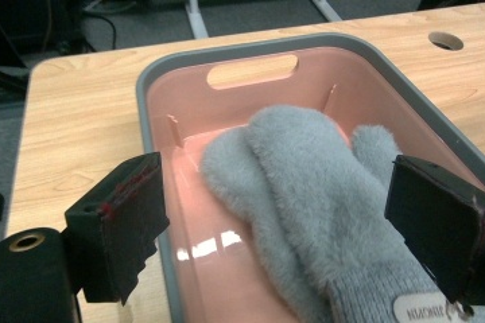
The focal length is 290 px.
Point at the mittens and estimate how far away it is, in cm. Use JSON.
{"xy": [314, 195], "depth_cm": 17.9}
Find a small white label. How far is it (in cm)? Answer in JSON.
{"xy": [427, 310], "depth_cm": 13.8}
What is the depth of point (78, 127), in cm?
29.6
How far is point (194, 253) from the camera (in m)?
0.226
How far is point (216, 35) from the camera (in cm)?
147.4
